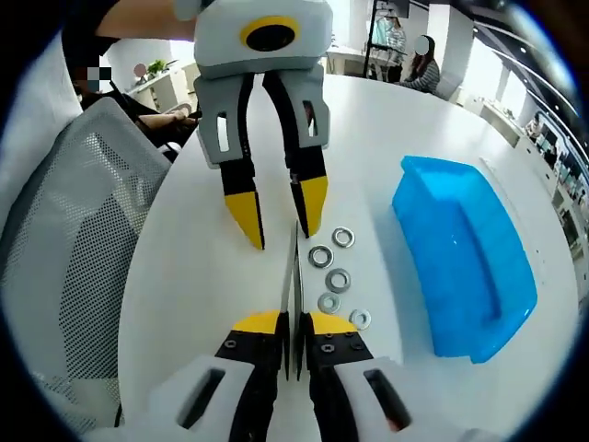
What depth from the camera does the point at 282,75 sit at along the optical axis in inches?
3.86

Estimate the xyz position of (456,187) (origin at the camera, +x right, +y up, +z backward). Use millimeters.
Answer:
(180, 42, -161)

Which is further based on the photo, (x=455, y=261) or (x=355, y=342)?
(x=455, y=261)

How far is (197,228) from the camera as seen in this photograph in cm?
16.3

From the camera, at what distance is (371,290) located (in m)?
0.130

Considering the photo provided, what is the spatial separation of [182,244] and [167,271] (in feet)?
0.093

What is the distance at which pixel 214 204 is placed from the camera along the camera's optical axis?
0.179m

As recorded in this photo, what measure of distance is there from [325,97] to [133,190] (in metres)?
0.392

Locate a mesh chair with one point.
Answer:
[83, 212]

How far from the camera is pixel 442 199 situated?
172 mm

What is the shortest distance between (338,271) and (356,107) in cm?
33.3

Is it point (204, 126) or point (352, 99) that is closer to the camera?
point (204, 126)

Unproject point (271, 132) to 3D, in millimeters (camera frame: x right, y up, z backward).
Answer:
(-35, 133, -256)

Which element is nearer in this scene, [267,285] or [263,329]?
[263,329]

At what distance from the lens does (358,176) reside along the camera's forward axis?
199 mm

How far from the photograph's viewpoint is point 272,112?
11.75 inches

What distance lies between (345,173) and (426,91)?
2015 millimetres

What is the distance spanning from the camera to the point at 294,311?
12.4 centimetres
